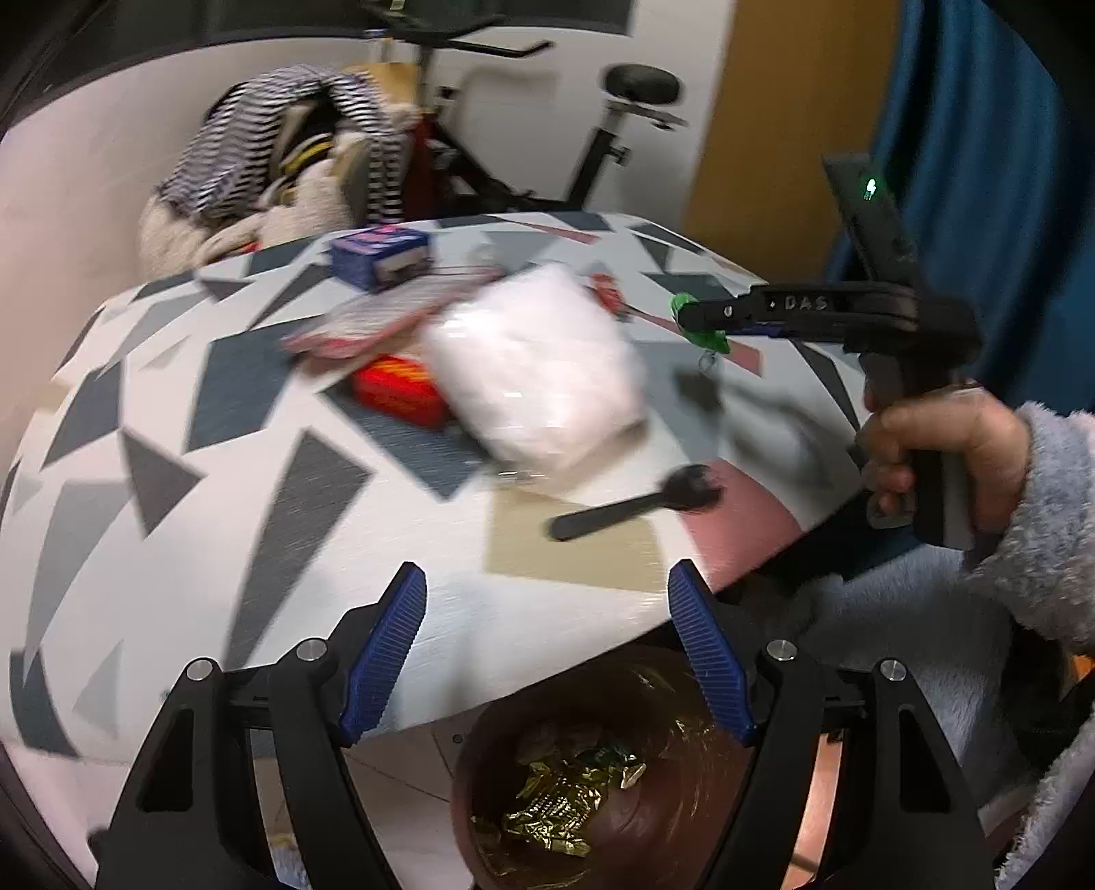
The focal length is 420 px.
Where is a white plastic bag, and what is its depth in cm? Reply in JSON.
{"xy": [540, 370], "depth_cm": 19.9}
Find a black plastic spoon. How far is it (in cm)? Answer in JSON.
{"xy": [630, 503], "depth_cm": 21.5}
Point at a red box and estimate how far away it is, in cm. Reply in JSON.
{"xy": [401, 390], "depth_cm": 22.4}
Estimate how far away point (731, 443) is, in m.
0.26
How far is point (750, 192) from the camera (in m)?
0.58
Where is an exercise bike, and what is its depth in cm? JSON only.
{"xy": [591, 167], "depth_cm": 89.1}
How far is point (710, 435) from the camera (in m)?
0.26
